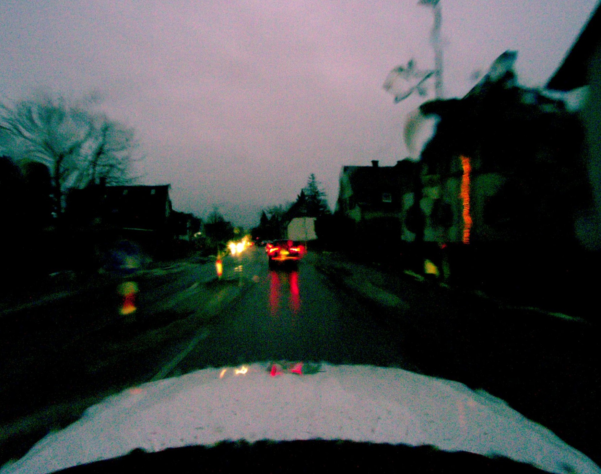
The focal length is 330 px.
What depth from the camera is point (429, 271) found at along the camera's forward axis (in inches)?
410

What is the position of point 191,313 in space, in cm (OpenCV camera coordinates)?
(-216, 150, 645)

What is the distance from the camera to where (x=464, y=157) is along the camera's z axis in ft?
56.6

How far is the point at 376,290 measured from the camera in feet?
32.1

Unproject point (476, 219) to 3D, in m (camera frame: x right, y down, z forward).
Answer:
(8.87, -0.89, 17.21)

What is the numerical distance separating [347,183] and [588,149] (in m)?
31.5

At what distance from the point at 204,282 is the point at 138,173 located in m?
13.3

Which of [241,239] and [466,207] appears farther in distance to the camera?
[466,207]

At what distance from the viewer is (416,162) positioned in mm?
22764

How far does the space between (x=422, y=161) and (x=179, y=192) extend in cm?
1962

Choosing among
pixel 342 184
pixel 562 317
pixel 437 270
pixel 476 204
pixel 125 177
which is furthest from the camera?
pixel 342 184

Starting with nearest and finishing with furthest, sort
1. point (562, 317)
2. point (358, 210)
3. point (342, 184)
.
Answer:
point (562, 317)
point (358, 210)
point (342, 184)

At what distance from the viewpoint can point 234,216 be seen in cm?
1206

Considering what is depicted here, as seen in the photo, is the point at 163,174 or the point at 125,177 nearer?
the point at 163,174

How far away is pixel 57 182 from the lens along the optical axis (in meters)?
20.3

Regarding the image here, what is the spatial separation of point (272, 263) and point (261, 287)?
25.8ft

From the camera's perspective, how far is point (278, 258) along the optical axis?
61.6 feet

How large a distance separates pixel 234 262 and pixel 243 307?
4459 mm

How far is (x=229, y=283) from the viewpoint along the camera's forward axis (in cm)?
1159

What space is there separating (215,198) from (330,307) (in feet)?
21.2

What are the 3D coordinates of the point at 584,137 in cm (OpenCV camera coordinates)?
(866, -299, 1051)

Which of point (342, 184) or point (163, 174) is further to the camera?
point (342, 184)

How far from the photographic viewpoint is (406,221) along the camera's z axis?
81.8 feet
